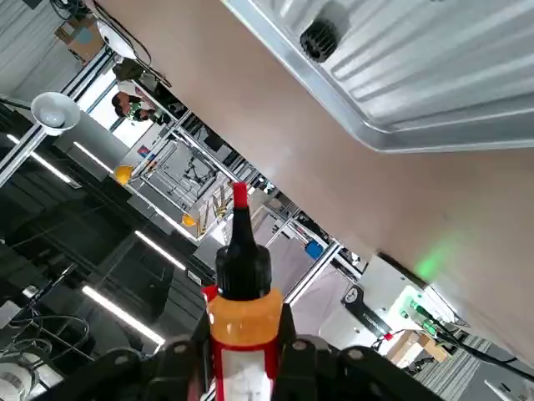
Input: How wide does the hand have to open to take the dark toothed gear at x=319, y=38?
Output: about 0.023 metres
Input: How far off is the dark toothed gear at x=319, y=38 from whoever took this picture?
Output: about 0.192 metres
